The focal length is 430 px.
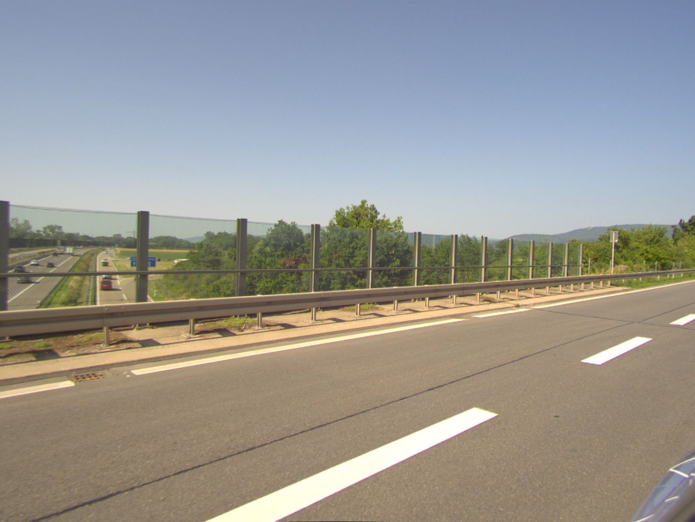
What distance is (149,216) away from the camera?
7.67m

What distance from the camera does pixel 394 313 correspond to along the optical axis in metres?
10.5

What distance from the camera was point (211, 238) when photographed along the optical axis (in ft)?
27.8

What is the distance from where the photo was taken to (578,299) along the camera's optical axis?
51.7 feet

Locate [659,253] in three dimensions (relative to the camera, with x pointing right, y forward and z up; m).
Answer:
(27.13, 38.27, 0.62)

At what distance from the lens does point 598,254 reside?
3176 centimetres

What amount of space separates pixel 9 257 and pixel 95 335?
1.64 meters

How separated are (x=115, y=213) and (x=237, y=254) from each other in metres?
2.44

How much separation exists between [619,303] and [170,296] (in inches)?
549

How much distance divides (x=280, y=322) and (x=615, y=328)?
7.00 m

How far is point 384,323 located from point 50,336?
6093mm

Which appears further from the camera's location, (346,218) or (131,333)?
(346,218)

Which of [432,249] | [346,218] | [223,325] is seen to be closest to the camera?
[223,325]

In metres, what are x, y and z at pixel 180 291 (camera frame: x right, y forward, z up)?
(-3.20, 8.21, -0.57)

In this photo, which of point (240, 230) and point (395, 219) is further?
point (395, 219)

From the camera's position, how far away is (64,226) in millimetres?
6912

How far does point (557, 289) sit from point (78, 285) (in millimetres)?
17476

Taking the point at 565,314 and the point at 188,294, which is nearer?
the point at 188,294

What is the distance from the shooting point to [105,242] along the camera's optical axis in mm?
7289

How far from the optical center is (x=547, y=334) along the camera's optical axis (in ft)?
27.8

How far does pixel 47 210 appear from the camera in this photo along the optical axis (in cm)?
670

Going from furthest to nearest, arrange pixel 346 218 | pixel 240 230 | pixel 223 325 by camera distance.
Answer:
pixel 346 218
pixel 240 230
pixel 223 325

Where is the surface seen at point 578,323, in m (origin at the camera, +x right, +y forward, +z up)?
(5.23, 9.93, -1.36)
